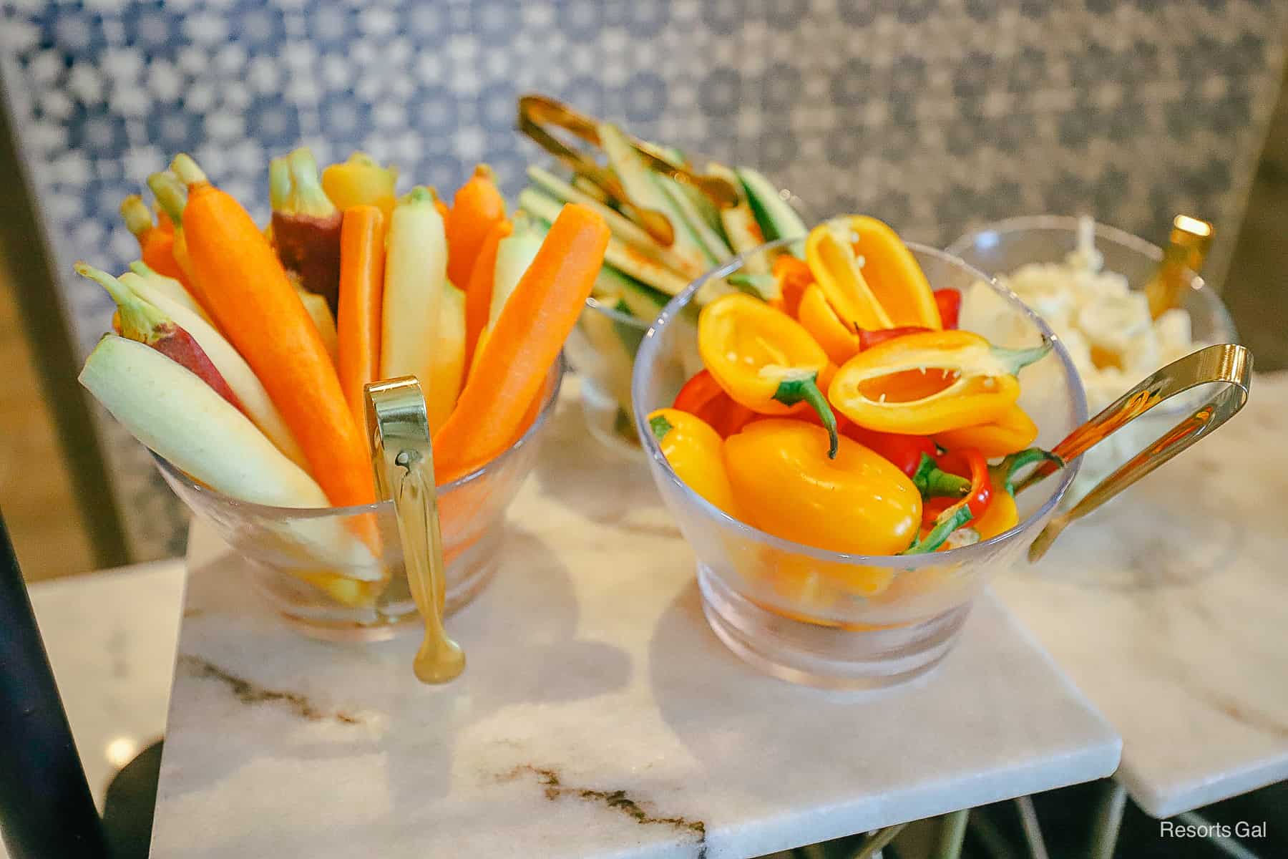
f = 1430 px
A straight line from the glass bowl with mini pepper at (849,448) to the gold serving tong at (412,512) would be 138 mm long.
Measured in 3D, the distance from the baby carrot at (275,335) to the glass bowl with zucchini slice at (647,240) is 175 mm.
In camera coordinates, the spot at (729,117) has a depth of 759 mm.
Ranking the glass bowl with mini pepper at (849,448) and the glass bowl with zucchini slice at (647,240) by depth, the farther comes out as the glass bowl with zucchini slice.
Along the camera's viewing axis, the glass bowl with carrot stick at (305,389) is 457 mm out.
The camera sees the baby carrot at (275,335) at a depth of 457 mm.
